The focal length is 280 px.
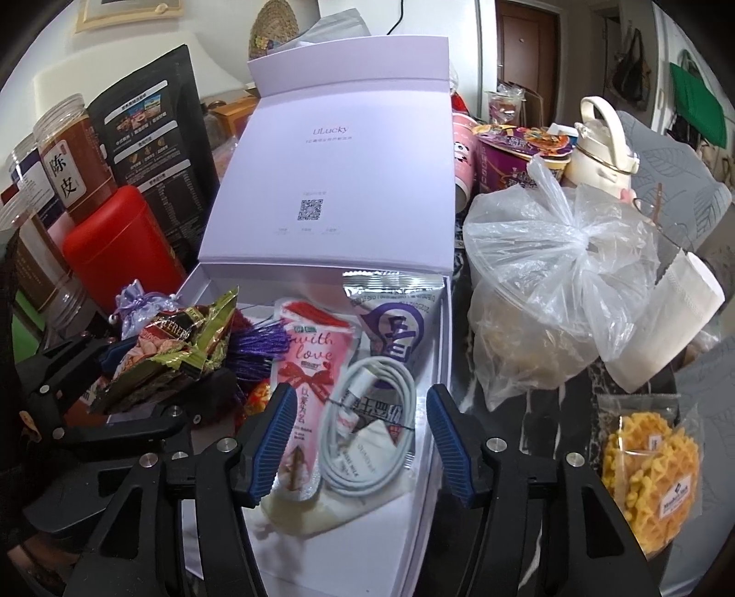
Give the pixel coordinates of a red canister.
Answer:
(120, 239)

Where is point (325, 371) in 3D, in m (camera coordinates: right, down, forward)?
(-0.023, 0.037, 0.179)

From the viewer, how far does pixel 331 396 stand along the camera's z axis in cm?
15.8

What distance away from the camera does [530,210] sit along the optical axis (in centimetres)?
15.6

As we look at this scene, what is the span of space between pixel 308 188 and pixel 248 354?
140 millimetres

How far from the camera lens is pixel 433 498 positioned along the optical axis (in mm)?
107

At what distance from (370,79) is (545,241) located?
0.814 ft

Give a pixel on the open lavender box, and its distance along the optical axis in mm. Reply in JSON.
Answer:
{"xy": [352, 183], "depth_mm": 208}

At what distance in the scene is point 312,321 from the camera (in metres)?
0.211

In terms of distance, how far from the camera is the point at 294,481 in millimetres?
129

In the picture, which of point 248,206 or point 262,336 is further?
point 248,206

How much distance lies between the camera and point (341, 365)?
0.615 feet

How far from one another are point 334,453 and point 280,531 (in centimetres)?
7.4

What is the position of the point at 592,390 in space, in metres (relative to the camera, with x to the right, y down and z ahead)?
(0.192, 0.064, 0.171)

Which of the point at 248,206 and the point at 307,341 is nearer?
the point at 307,341

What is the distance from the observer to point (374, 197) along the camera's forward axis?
20.2 cm

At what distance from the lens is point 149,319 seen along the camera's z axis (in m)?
0.156

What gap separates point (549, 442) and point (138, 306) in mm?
313

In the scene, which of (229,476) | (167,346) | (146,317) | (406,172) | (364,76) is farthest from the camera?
(364,76)

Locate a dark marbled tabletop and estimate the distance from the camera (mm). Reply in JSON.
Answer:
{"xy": [570, 413], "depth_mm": 164}

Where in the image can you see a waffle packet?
(653, 482)

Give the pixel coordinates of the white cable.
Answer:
(368, 427)
